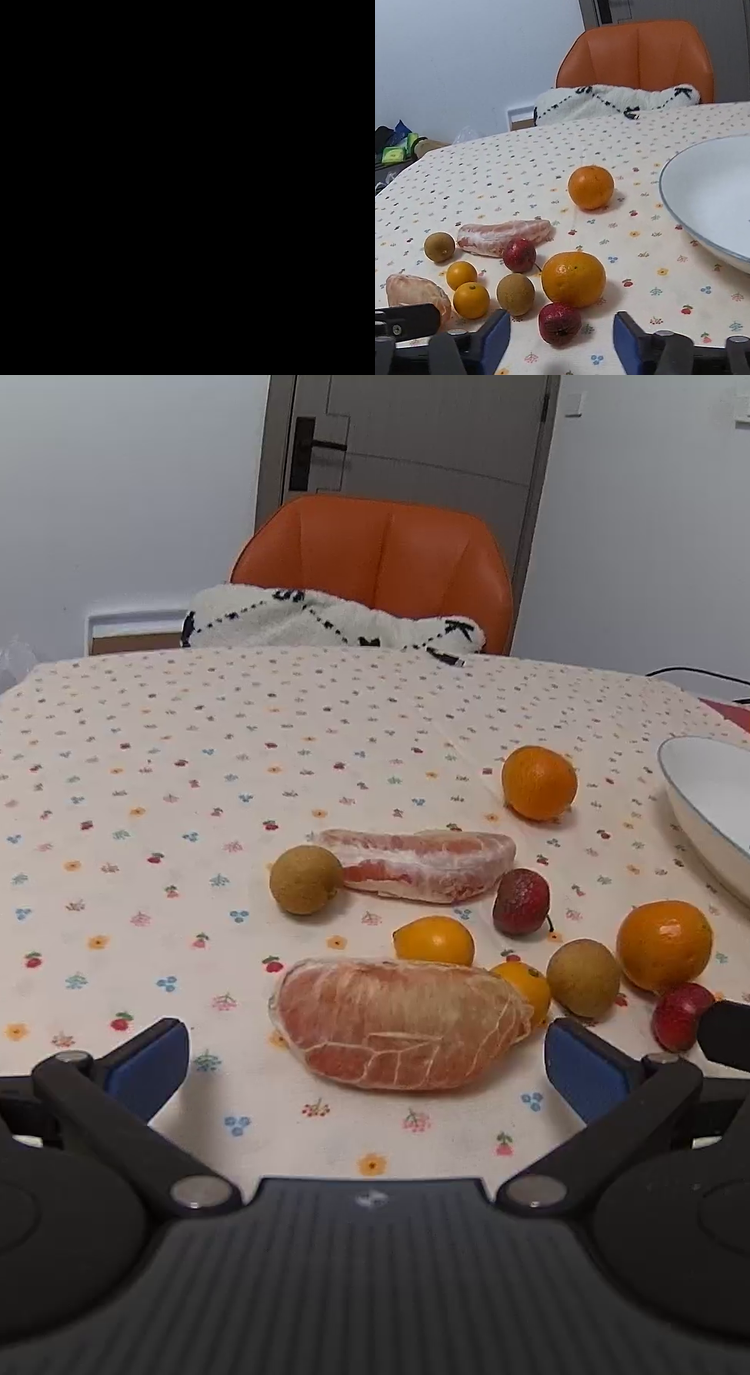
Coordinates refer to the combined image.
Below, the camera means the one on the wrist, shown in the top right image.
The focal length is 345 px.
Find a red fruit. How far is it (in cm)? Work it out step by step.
Pixel: (559, 322)
Endpoints: (538, 324), (581, 324)
Apparent size = 581 - 538 = 43 px
Actual size ≈ 2.5 cm
Depth = focal length * actual size / apparent size = 345 * 2.5 / 43 = 20.1 cm
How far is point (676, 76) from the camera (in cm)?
84.5
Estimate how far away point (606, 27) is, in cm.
93.5
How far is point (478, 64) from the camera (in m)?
1.619
